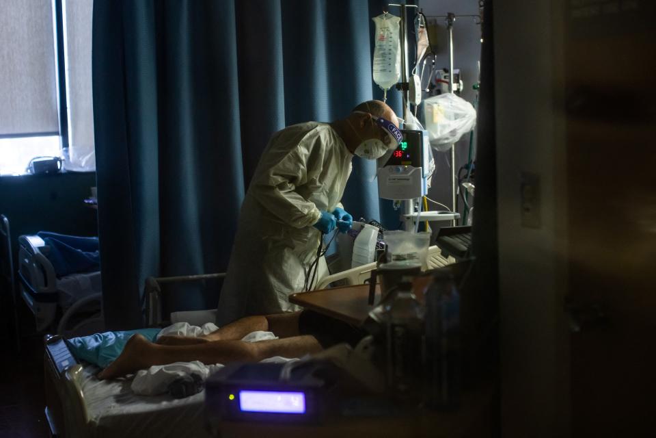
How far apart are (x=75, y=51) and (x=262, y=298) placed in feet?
8.39

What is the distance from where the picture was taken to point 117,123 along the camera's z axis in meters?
3.06

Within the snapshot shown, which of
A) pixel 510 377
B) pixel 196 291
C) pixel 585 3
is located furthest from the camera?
pixel 196 291

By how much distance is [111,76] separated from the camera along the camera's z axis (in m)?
3.05

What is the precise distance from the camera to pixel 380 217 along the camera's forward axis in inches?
157

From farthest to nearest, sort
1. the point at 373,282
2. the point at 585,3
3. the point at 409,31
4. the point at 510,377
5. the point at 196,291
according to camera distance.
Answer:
the point at 409,31
the point at 196,291
the point at 373,282
the point at 510,377
the point at 585,3

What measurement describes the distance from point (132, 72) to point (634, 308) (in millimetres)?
2473

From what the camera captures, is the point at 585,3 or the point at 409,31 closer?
the point at 585,3

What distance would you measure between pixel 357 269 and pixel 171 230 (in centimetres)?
99

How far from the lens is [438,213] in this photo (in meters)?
3.52

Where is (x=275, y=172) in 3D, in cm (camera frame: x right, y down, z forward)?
(-21, -18, 268)

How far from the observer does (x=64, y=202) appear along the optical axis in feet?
14.6

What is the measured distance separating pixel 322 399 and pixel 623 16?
0.85m

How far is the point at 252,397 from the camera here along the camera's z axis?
125 centimetres

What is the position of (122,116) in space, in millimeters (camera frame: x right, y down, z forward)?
(-932, -464, 3068)

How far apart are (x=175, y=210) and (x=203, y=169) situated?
0.25 metres

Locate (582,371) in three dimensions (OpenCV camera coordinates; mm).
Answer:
(482, 288, 1279)

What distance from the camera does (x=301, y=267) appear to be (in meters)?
2.87

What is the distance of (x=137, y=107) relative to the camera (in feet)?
10.1

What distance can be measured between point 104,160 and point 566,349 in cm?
237

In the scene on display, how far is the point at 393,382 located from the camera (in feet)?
4.42

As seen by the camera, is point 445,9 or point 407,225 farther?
point 445,9
